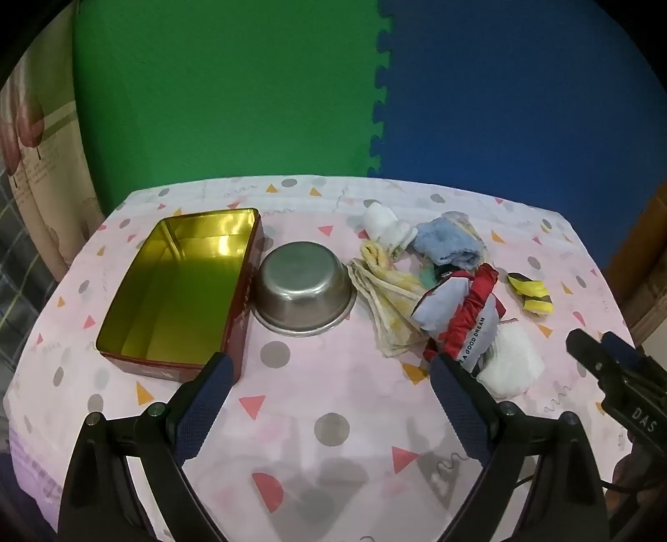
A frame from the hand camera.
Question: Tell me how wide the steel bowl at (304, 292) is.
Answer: 116 mm

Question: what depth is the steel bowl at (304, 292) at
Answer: 261 mm

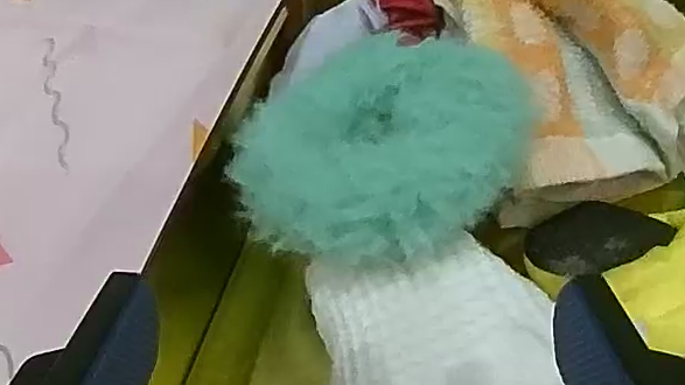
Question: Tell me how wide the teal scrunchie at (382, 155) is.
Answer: 83 mm

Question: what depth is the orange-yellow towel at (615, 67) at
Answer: 217 mm

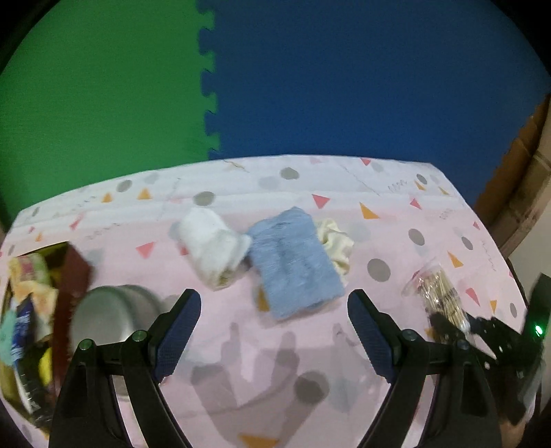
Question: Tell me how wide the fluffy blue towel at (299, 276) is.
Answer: 58 mm

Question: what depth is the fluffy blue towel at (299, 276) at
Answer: 165 mm

